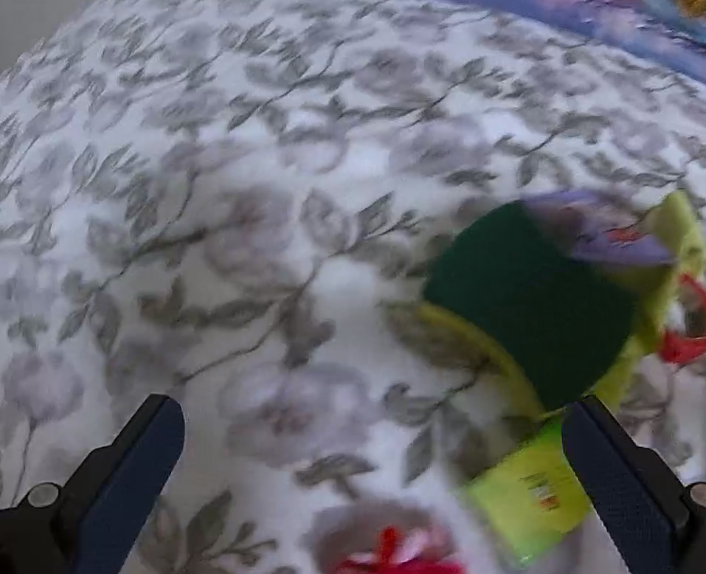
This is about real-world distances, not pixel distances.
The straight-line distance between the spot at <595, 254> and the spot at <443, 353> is 9.3 cm.
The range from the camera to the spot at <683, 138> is 29.3 cm.
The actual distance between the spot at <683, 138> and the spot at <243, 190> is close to 35.6 cm.
